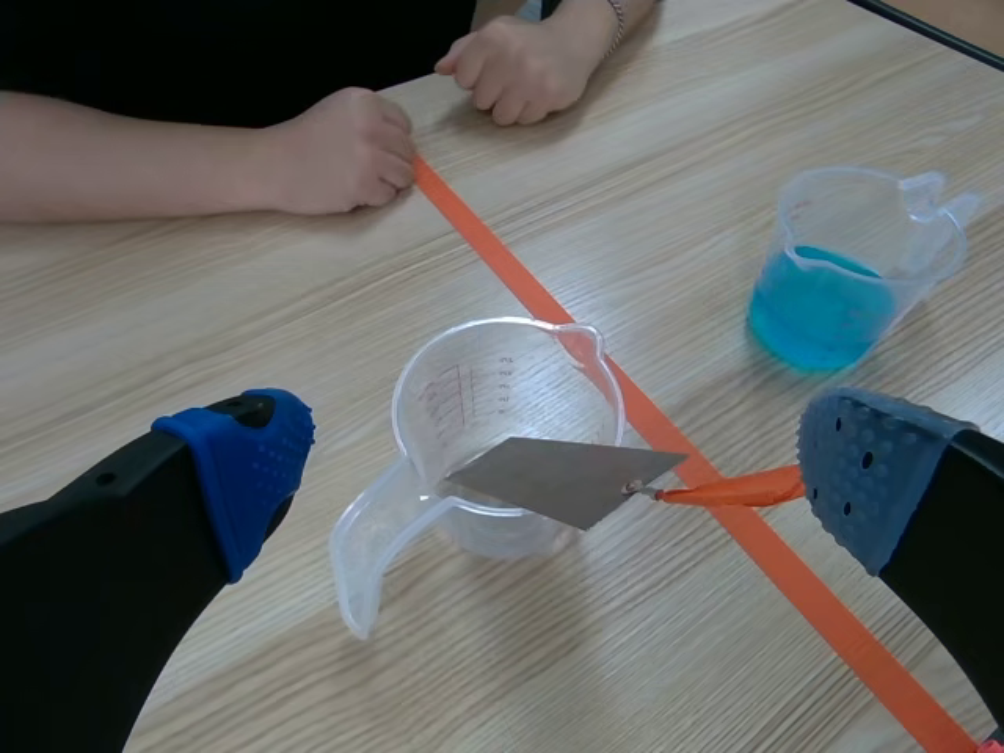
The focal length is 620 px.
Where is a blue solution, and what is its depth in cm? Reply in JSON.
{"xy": [818, 317], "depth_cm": 32.5}
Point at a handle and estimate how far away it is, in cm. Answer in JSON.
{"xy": [388, 516], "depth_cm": 22.8}
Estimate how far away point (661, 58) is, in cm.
58.0
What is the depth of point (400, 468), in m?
0.233
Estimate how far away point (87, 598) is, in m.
0.068
